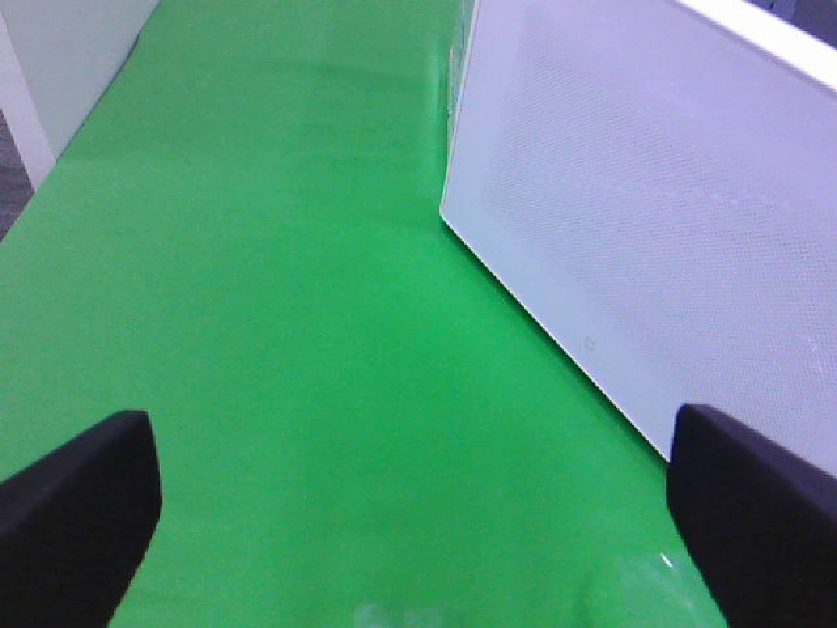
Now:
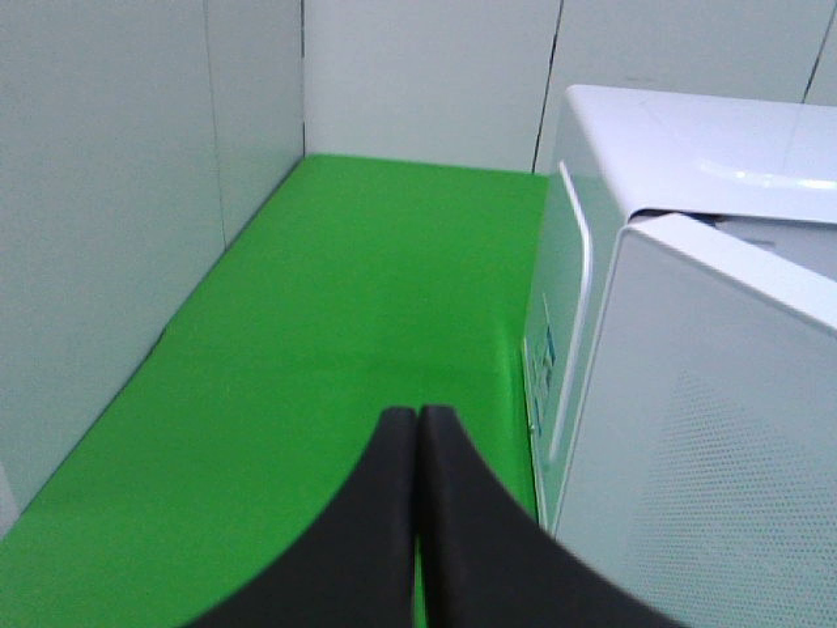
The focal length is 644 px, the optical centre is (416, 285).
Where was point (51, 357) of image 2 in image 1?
[59, 37]
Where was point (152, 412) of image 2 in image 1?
[143, 97]
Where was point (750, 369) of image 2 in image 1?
out of view
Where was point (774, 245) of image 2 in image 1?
out of view
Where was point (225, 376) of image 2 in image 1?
[199, 73]
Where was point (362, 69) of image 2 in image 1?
out of view
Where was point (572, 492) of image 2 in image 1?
[463, 121]
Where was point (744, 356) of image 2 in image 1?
out of view
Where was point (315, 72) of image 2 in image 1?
out of view
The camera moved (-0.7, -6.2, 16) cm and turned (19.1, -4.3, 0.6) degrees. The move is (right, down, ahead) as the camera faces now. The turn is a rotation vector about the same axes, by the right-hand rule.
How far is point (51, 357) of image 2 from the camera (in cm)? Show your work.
Same point in image 1: (59, 37)
Lens distortion: small
Without the rotation = (59, 37) rotated by (-19.1, 4.3, -0.6) degrees = (139, 271)
Parallax in x = 139 - 51 = 88 px
Pixels from centre = 139 - 416 = -277 px
Depth = (focal length * move right - pixels from centre * move ahead) / parallax = (644 * (-0.7) - (-277) * 16) / 88 = (-450.8 - (-4432)) / 88 = 3981.2 / 88 = 45.2 cm
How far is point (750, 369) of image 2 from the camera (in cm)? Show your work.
Same point in image 1: out of view, so can't triangulate
Depth by eye ≈ 22.6 cm
